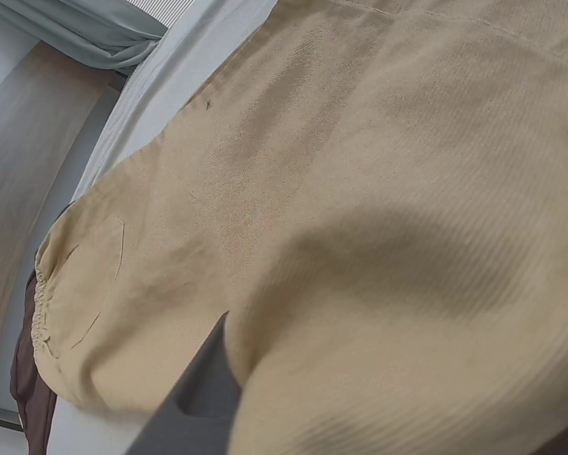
The camera's distance to point [23, 78] is greater than its distance to point [108, 183] by 0.416 m.
Of point [254, 70] and point [0, 155], the lower depth value goes to point [254, 70].
Point [181, 315] sits 0.142 m from the camera.
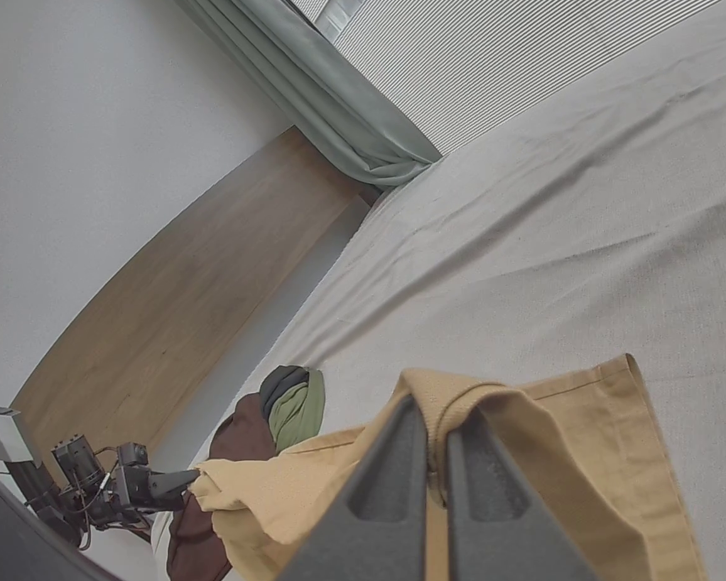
The camera's distance to point [287, 93] is greater than its distance to point [174, 412] by 0.195 m.
Of point [459, 331] and point [637, 336], the lower depth value goes to point [637, 336].
Point [371, 23] sits 0.891 m from the camera.
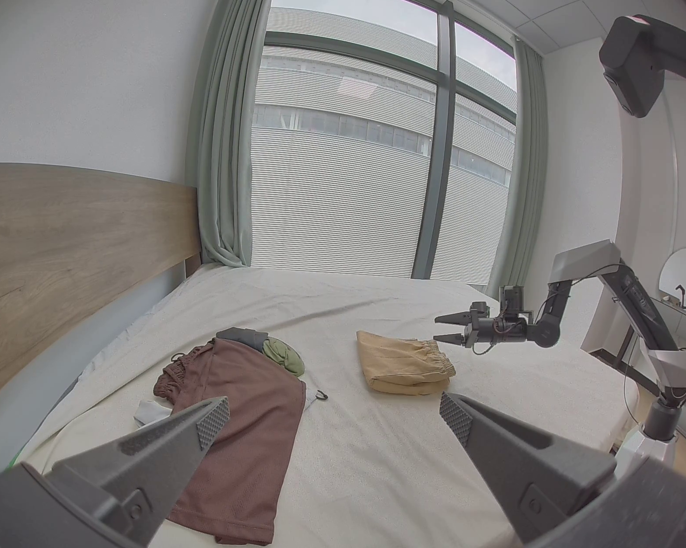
The camera's distance to point [368, 123] is greater than its distance to point [310, 427] by 1.071 m.
Of point [375, 88] and point [514, 398], the lower depth value goes to point [514, 398].
Point [427, 189] sits 1.700 m from the camera.
